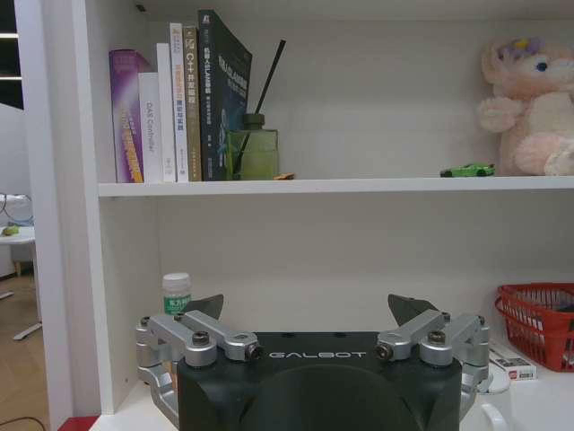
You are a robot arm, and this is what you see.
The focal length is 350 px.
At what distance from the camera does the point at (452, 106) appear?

72.8 cm

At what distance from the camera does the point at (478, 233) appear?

75.6 cm

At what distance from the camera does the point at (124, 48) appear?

58.2 cm

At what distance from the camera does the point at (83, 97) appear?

45.4 cm

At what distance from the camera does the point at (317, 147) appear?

73.1 cm

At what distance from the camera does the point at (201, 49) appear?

52.7 cm

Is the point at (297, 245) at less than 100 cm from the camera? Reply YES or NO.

YES

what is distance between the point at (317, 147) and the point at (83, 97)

42.6 cm

